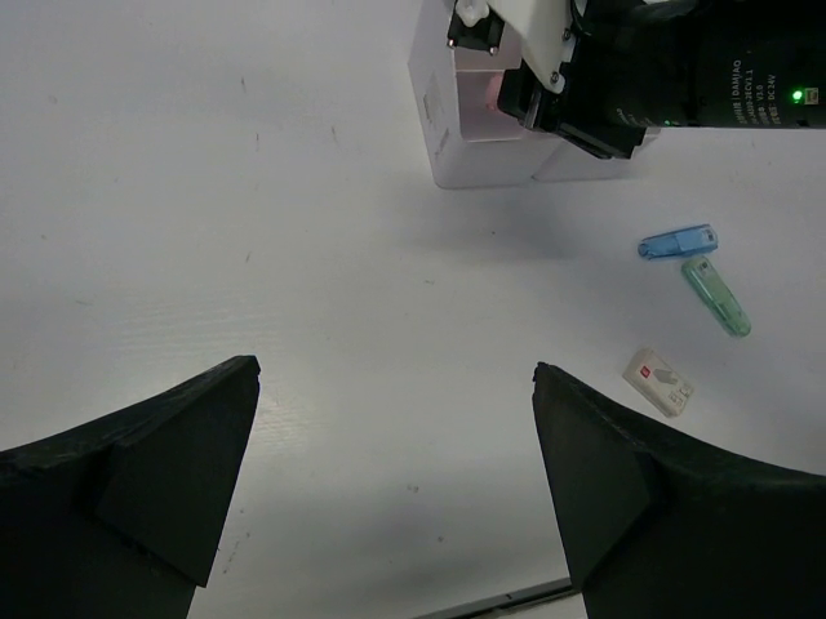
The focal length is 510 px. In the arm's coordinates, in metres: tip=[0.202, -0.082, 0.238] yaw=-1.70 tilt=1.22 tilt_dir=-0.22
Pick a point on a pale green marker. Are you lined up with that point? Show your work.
Pale green marker: pixel (701, 274)
Spot straight below the gripper: (327, 435)
Error right in the image ≈ 0.333 m
Error up in the image ≈ 0.154 m
Image right, in the arm's axes = (cos(yaw), sin(yaw)) = (cos(-1.70), sin(-1.70)) = (-0.129, -0.992)
Image up, in the arm's axes = (-sin(yaw), cos(yaw)) = (0.992, -0.129)
Move = error right * image right + error up * image up = 0.333 * (-0.129, -0.992) + 0.154 * (0.992, -0.129) = (0.110, -0.350) m
New position = tip + move = (0.202, -0.082) + (0.110, -0.350) = (0.312, -0.432) m
Distance to move = sqrt(0.110^2 + (-0.350)^2) = 0.367 m
Lined up (within 0.02 m)? 0.367 >= 0.02, so no
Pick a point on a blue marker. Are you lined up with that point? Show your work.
Blue marker: pixel (698, 239)
Spot straight below the gripper: (327, 435)
Error right in the image ≈ 0.334 m
Error up in the image ≈ 0.189 m
Image right, in the arm's axes = (cos(yaw), sin(yaw)) = (cos(-1.70), sin(-1.70)) = (-0.129, -0.992)
Image up, in the arm's axes = (-sin(yaw), cos(yaw)) = (0.992, -0.129)
Move = error right * image right + error up * image up = 0.334 * (-0.129, -0.992) + 0.189 * (0.992, -0.129) = (0.144, -0.356) m
New position = tip + move = (0.202, -0.082) + (0.144, -0.356) = (0.346, -0.438) m
Distance to move = sqrt(0.144^2 + (-0.356)^2) = 0.384 m
Lined up (within 0.02 m)? 0.384 >= 0.02, so no
